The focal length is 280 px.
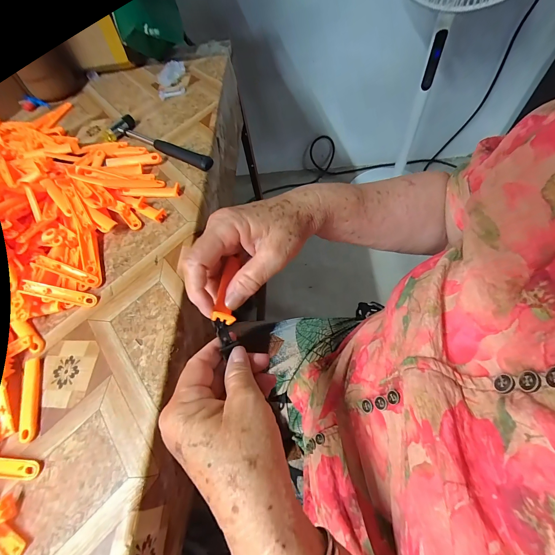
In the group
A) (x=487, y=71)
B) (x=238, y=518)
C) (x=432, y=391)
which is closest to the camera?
(x=238, y=518)

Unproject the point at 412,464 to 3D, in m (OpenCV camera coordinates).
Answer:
(0.081, 0.112, 0.169)

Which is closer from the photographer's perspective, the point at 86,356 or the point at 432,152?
the point at 86,356

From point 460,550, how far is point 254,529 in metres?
0.10

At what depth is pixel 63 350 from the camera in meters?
0.29

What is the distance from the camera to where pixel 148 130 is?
50.0 centimetres

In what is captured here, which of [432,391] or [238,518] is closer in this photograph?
[238,518]

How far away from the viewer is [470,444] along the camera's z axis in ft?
0.52

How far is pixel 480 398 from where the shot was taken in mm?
172

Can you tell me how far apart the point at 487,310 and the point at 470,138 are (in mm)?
1465

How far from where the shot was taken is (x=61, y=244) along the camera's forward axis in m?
0.34

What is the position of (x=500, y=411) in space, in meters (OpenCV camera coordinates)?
(0.126, 0.075, 0.159)

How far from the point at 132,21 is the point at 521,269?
2.511 ft

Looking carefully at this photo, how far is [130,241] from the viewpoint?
0.36 metres

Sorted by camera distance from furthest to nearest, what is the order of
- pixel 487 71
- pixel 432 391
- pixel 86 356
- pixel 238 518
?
1. pixel 487 71
2. pixel 86 356
3. pixel 432 391
4. pixel 238 518

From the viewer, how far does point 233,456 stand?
0.511ft

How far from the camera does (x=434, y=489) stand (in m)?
0.16

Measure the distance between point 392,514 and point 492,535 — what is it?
0.288 feet

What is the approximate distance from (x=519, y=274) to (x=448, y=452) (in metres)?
0.12

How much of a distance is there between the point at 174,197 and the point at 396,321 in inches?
12.75

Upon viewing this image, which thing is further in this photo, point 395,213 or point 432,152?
point 432,152

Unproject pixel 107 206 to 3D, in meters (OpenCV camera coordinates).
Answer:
(-0.223, -0.094, 0.368)

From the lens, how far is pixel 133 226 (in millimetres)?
366
